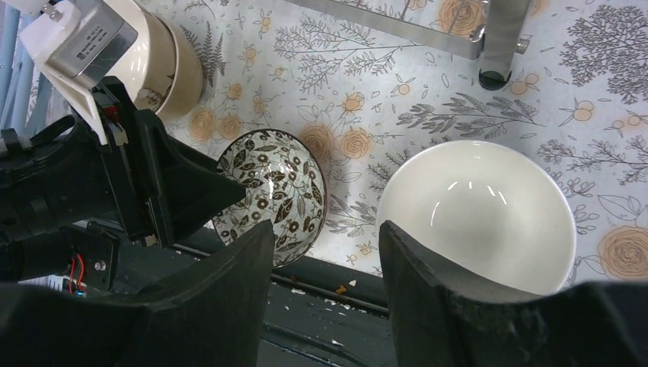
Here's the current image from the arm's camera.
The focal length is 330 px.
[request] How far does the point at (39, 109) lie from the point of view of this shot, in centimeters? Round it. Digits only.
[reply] 46
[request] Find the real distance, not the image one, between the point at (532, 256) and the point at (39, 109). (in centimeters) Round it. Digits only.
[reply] 62
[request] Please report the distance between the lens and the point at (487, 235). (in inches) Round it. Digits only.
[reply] 10
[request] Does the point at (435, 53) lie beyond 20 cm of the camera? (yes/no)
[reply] yes
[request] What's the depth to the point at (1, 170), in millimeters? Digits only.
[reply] 175
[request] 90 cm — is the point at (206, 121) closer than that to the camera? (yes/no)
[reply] yes
